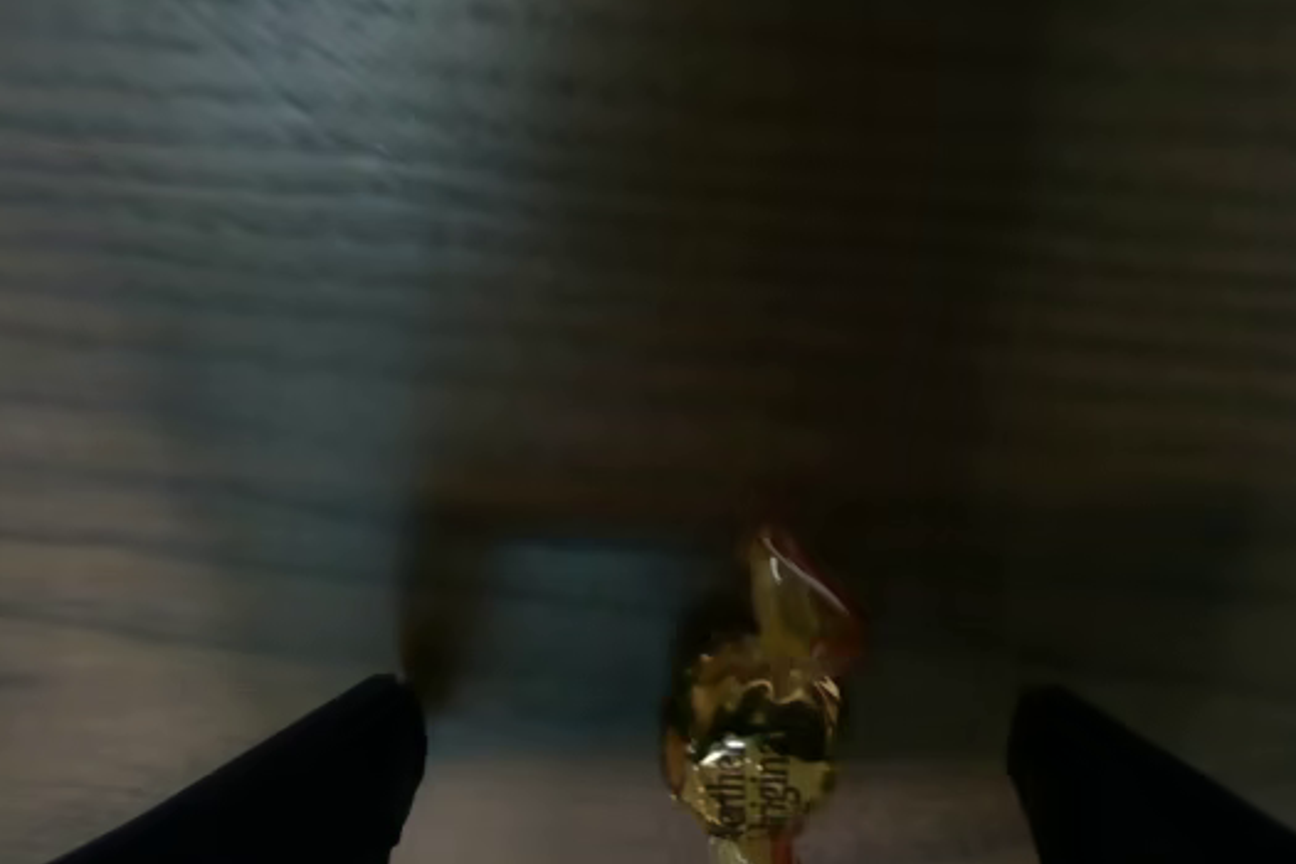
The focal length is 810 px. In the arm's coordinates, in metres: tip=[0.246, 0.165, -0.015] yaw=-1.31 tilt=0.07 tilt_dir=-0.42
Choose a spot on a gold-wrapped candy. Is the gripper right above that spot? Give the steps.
Gold-wrapped candy: pixel (756, 741)
Spot straight below the gripper: (728, 684)
Error right in the picture ≈ 0.002 m
Error up in the picture ≈ 0.004 m
Picture right, in the arm's axes = (cos(yaw), sin(yaw)) = (cos(-1.31), sin(-1.31)) = (0.258, -0.966)
Picture up, in the arm's axes = (-sin(yaw), cos(yaw)) = (0.966, 0.258)
Move = error right × picture right + error up × picture up = 0.002 × (0.258, -0.966) + 0.004 × (0.966, 0.258) = (0.004, -0.001) m
Goal = tip + move = (0.246, 0.165) + (0.004, -0.001) = (0.250, 0.164) m
Distance to move = √(0.004² + (-0.001)²) = 0.004 m
Lined up (within 0.02 m)? 0.004 < 0.02, so yes
